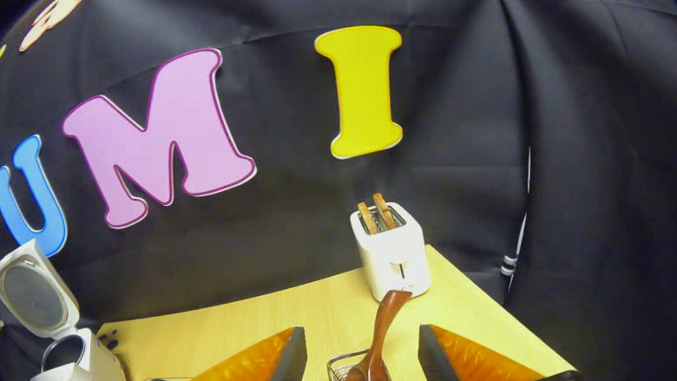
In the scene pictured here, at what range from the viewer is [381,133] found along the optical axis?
584 mm

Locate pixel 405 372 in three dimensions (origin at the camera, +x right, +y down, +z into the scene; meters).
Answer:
(0.101, 0.313, 0.333)

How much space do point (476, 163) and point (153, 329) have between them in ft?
3.213

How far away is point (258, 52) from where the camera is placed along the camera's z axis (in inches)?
17.14

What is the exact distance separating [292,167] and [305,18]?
339 millimetres

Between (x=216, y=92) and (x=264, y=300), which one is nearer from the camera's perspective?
(x=216, y=92)

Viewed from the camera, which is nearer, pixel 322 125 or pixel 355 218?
pixel 322 125

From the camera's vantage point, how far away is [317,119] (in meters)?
0.526

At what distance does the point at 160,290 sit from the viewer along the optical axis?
0.553m

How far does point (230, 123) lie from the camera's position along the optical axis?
469mm

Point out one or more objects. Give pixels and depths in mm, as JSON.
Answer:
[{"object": "wooden table", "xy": [244, 326], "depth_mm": 536}, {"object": "dark wooden spoon", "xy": [384, 322], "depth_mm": 288}, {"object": "white toaster", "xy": [391, 250], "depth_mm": 482}]

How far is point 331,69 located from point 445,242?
56.1 cm

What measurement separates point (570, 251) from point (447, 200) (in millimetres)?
348

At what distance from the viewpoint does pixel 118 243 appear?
1.524 ft

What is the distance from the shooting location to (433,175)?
0.645 metres

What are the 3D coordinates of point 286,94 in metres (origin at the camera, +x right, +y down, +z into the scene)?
(-0.096, -0.203, 0.485)

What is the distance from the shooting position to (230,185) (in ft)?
1.679

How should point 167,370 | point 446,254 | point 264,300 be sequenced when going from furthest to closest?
point 446,254 → point 264,300 → point 167,370
